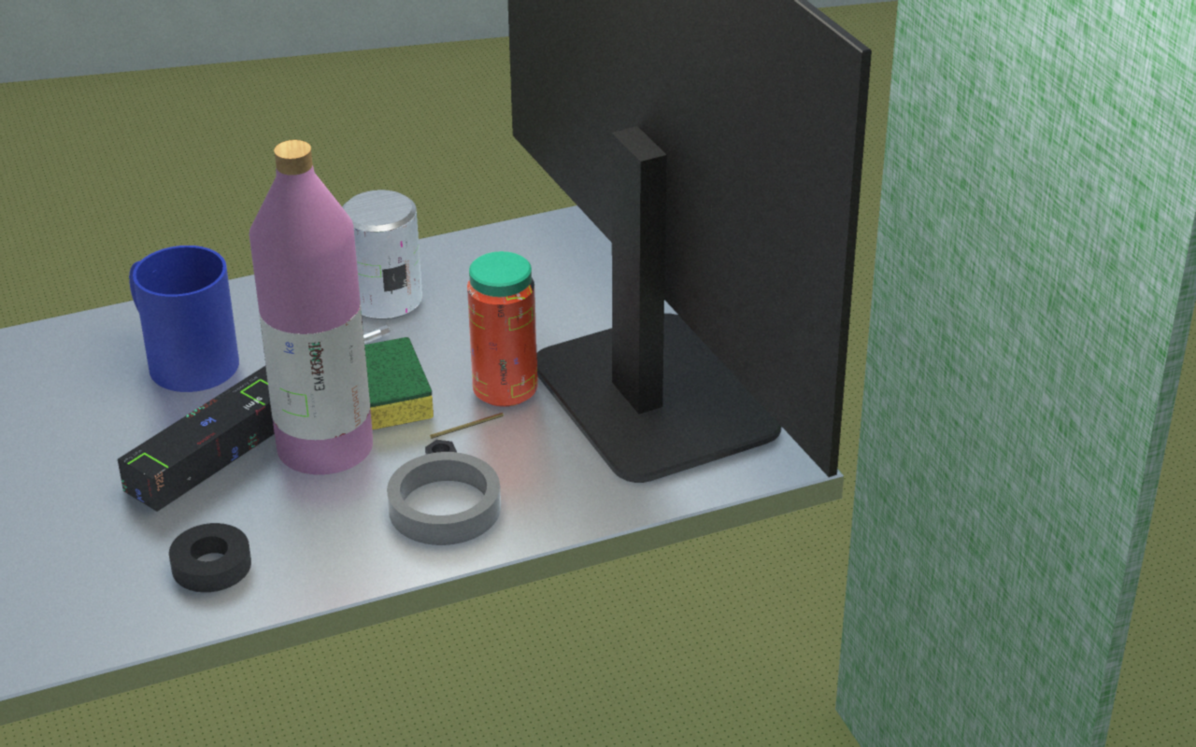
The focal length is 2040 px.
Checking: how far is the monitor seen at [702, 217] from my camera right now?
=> 1.71 metres
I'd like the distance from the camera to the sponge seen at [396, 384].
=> 1.89 metres
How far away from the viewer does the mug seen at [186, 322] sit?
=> 1.89 metres
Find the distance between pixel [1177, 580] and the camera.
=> 3.08 metres
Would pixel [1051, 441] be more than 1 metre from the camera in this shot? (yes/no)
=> yes
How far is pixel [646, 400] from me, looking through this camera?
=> 1.88 metres
